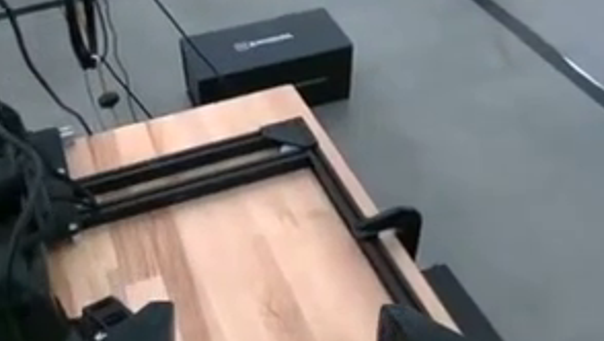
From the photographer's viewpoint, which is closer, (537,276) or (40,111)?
(537,276)

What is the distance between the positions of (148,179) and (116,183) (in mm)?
43

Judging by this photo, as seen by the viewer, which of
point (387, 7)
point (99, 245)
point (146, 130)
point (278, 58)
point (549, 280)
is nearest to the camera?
point (99, 245)

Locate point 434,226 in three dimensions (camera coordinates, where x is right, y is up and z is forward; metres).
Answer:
(0.372, -0.166, 1.980)

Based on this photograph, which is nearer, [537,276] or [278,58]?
[537,276]

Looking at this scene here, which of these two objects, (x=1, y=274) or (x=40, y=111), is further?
(x=40, y=111)

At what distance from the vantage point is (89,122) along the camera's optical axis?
2211 millimetres

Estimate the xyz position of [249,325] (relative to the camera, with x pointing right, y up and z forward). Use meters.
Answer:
(-0.057, -0.165, 0.700)

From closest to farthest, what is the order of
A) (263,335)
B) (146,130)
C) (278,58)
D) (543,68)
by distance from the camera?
(263,335) < (146,130) < (278,58) < (543,68)

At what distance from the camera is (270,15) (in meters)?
2.820

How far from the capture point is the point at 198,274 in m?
0.752

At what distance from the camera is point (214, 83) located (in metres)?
2.100

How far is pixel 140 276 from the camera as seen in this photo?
74.7 centimetres

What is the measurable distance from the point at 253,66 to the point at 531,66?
1.064 metres

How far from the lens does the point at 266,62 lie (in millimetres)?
2151

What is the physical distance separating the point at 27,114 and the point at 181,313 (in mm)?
1799

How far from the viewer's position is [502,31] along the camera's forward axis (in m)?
2.733

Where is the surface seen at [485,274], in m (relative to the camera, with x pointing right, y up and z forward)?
(0.486, -0.283, 1.859)

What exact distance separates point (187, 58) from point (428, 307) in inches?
65.97

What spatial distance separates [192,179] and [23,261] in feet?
1.350

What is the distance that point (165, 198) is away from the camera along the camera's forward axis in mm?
830

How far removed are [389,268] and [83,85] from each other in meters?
1.898

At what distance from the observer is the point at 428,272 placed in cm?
121.8
